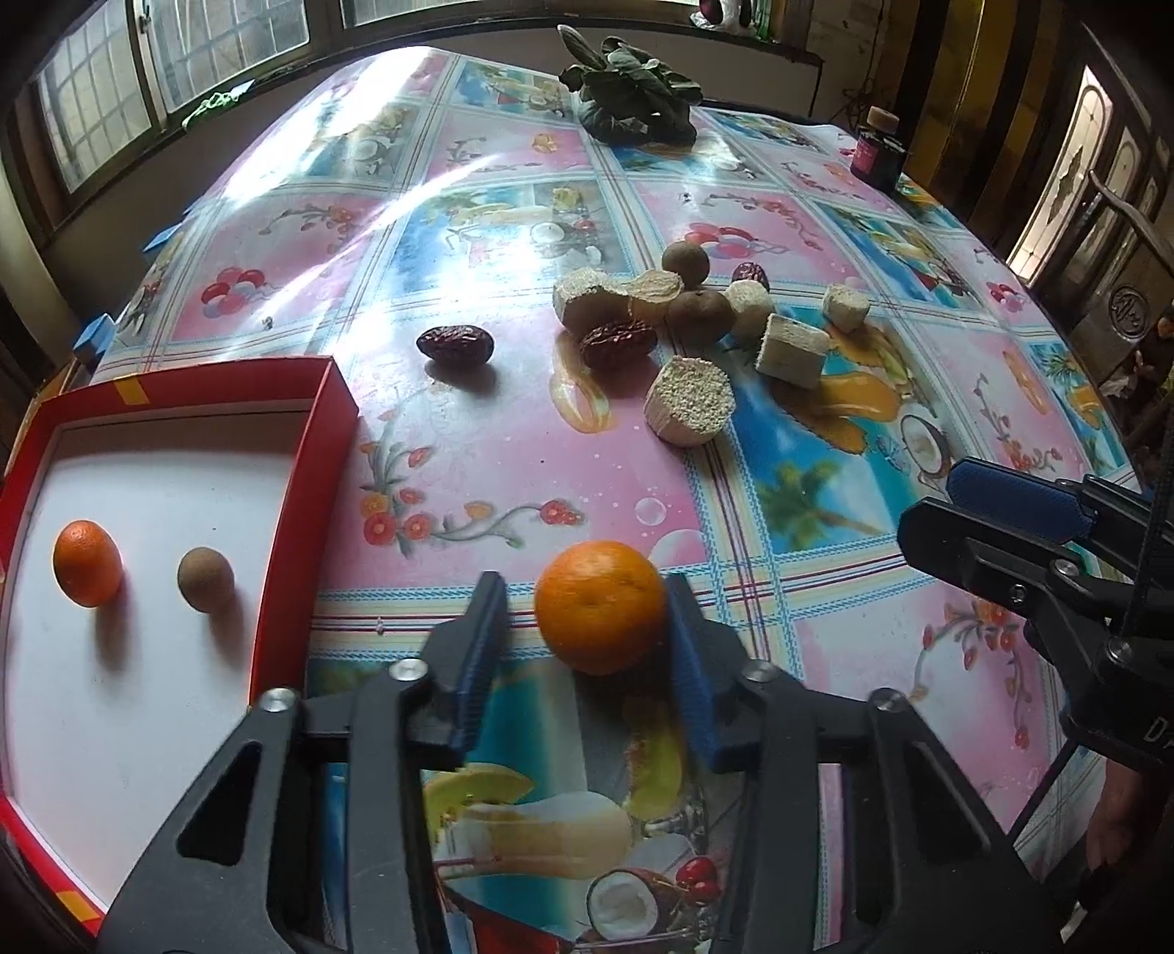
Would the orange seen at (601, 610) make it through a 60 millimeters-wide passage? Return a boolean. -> True
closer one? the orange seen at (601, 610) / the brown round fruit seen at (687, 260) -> orange
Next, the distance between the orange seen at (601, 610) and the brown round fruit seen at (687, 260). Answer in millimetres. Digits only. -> 163
